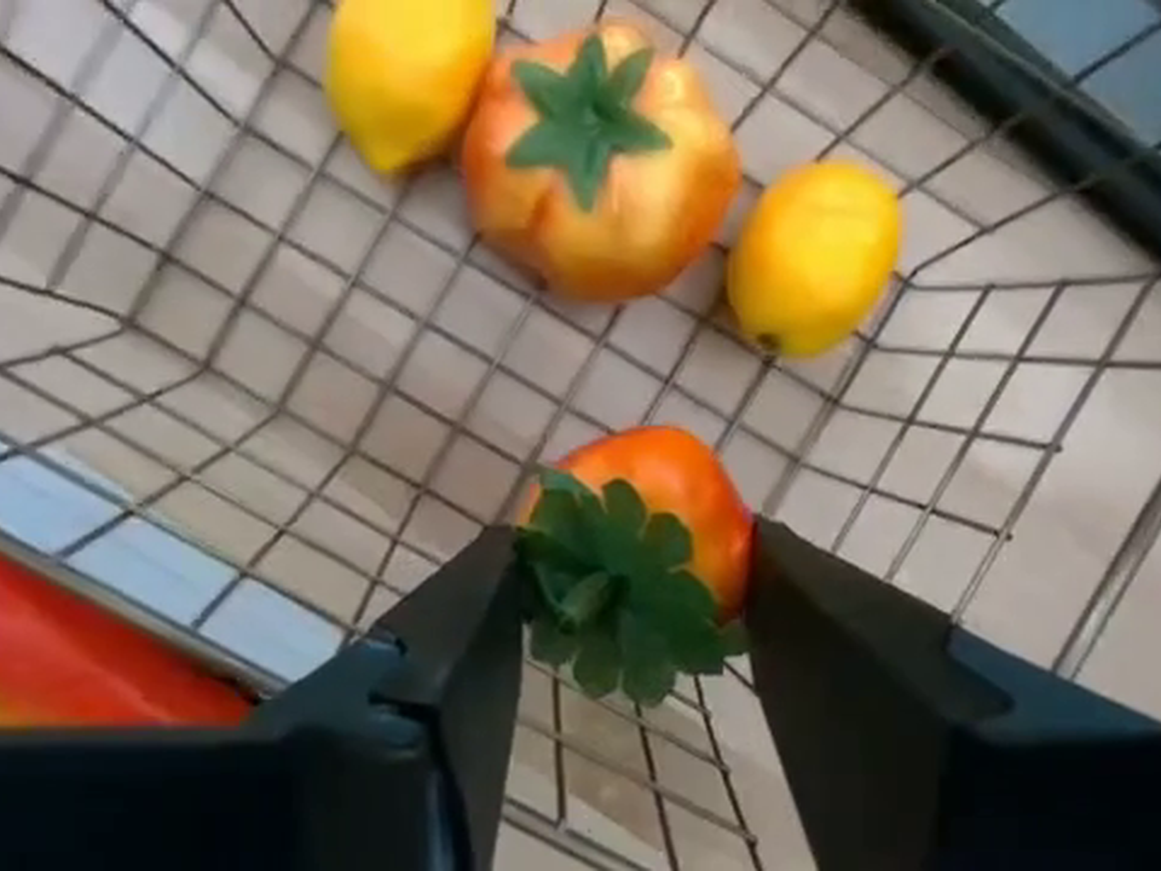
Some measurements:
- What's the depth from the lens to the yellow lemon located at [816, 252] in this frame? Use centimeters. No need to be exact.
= 23
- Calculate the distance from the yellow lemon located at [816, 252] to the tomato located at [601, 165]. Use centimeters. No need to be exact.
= 7
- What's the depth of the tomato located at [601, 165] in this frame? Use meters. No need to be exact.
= 0.21
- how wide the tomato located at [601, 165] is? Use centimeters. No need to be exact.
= 8
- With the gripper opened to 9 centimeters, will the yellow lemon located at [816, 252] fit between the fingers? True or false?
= true
